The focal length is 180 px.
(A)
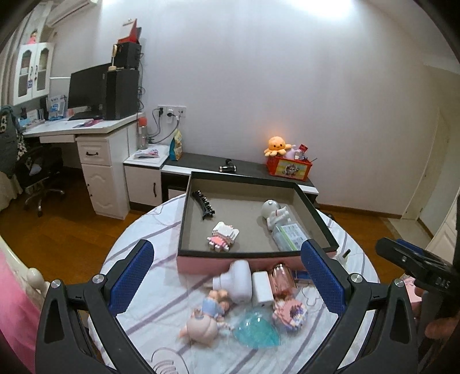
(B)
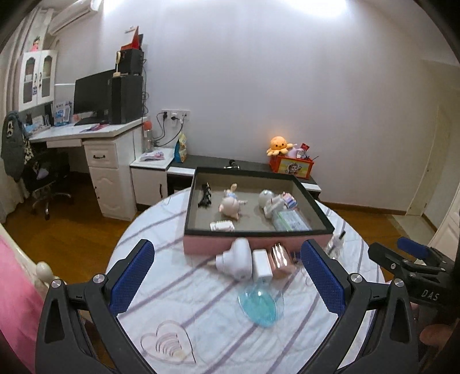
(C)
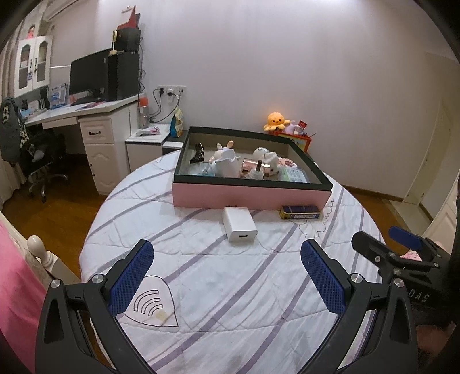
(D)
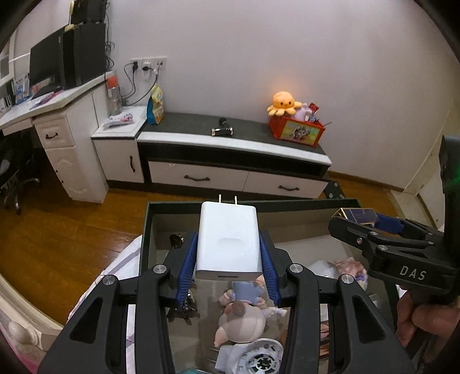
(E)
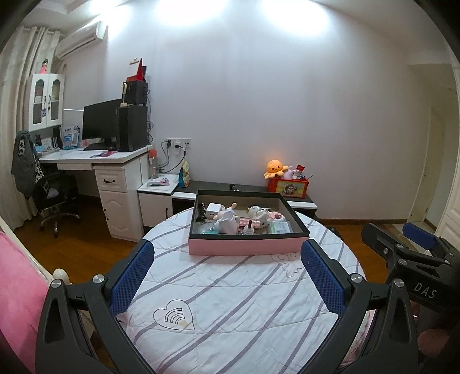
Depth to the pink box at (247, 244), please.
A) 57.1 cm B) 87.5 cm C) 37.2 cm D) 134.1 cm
C
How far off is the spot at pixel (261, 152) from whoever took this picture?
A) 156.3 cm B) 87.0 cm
A
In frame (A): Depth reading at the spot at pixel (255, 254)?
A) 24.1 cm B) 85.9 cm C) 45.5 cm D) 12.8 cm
A
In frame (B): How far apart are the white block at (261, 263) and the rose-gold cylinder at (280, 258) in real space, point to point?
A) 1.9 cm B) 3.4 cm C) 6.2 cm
B
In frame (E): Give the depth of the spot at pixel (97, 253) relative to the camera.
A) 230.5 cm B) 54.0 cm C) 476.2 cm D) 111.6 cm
D
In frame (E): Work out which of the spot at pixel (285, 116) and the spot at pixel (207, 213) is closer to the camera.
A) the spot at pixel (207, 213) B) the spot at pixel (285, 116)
A
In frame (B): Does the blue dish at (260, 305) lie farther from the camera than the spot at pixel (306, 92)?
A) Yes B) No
B
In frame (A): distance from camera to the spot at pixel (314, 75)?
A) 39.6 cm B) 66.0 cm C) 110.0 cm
C
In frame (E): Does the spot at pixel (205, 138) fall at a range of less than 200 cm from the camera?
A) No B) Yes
B
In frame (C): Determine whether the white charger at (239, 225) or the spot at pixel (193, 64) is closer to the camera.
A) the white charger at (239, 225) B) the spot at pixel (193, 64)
A
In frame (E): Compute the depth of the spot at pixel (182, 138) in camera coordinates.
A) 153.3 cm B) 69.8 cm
A
